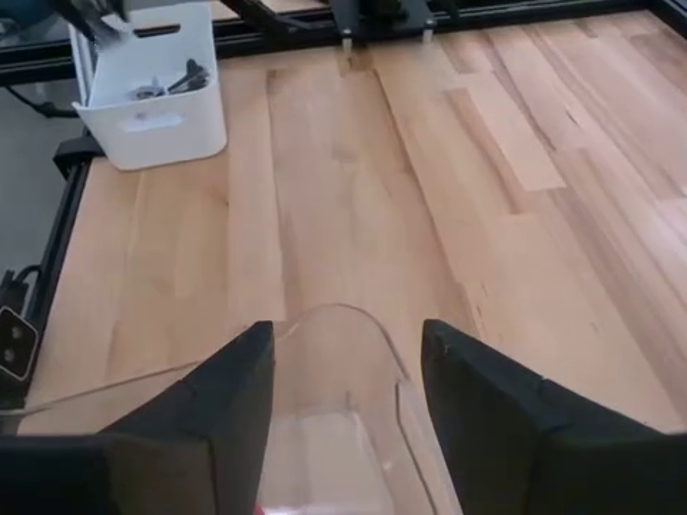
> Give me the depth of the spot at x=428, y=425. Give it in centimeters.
31.3
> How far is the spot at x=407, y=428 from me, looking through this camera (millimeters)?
311
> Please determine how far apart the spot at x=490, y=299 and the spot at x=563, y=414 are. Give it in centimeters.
32.1
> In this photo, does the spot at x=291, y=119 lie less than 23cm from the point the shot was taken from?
No.
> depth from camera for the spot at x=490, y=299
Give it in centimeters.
37.5
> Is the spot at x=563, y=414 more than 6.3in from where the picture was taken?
No.
